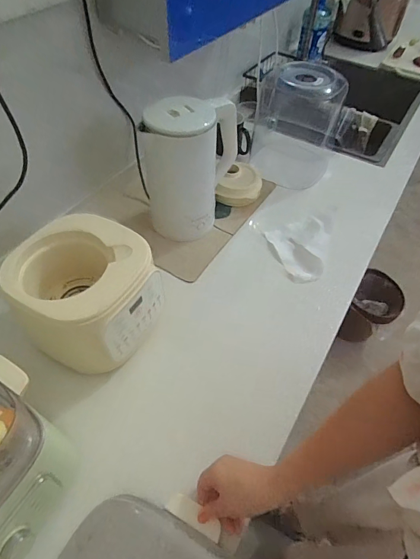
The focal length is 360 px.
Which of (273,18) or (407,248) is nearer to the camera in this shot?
(273,18)

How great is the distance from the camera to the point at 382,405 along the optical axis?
389 millimetres

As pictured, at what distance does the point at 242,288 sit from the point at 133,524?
419 millimetres

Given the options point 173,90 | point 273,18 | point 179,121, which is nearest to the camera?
point 179,121

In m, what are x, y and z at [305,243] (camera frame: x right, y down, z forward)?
(0.208, -0.077, 0.783)

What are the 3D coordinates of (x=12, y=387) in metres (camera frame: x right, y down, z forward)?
(-0.249, 0.136, 0.460)

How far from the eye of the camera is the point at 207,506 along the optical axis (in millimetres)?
459

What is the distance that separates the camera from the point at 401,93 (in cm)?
141.1

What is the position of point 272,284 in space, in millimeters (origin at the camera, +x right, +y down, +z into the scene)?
(124, 11, 717)

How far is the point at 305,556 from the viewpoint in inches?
28.29

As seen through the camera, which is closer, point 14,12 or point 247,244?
point 14,12

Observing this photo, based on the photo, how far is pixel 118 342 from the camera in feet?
1.804

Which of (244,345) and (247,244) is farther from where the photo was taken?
(247,244)

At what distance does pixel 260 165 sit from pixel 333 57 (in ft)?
2.788

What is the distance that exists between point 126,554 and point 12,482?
0.153 meters

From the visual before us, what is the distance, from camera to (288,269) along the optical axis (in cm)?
74.4

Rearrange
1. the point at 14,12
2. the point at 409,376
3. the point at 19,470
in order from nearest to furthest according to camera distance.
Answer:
the point at 409,376
the point at 19,470
the point at 14,12

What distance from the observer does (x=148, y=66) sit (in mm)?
1258

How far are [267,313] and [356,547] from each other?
0.374 meters

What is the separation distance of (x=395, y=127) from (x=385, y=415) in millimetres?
1066

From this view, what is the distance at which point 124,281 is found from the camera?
0.528m

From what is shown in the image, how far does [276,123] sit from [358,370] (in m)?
0.944

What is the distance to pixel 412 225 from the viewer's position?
6.811ft
